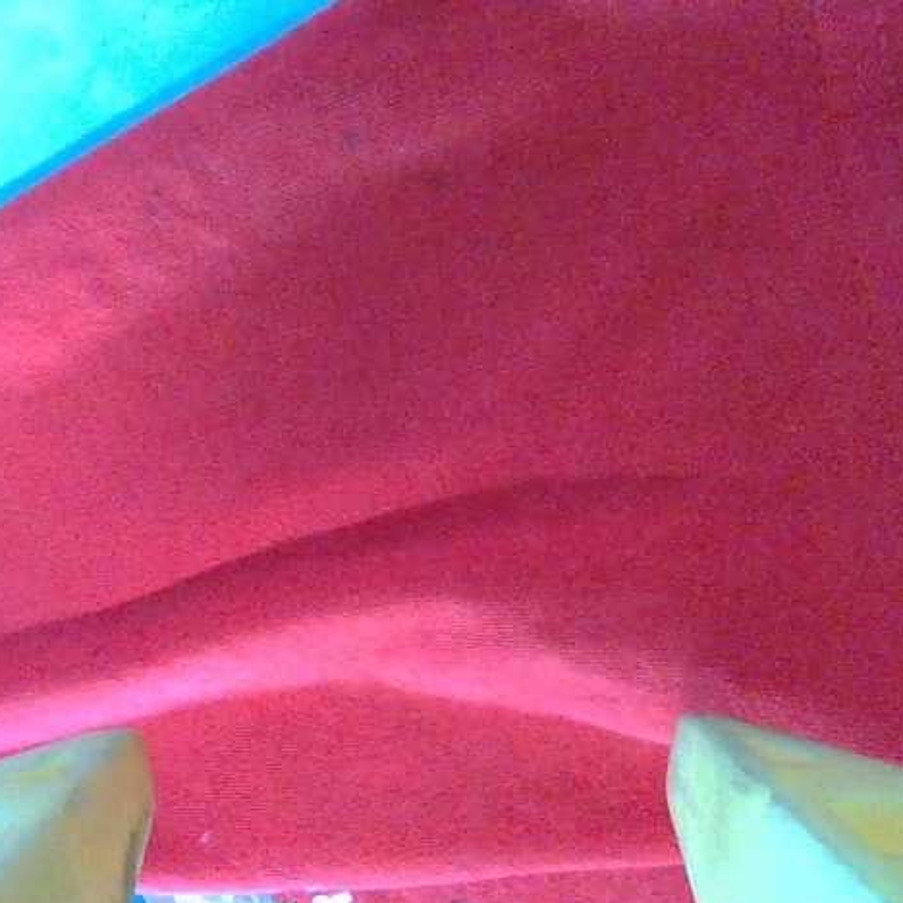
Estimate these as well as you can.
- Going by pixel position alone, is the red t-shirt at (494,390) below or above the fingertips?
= above
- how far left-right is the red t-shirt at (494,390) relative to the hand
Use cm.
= 1.3 right
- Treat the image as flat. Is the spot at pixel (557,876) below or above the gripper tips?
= below
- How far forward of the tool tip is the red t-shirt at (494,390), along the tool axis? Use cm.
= 3.9
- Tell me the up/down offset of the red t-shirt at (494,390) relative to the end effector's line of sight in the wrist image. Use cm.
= 3.4 up
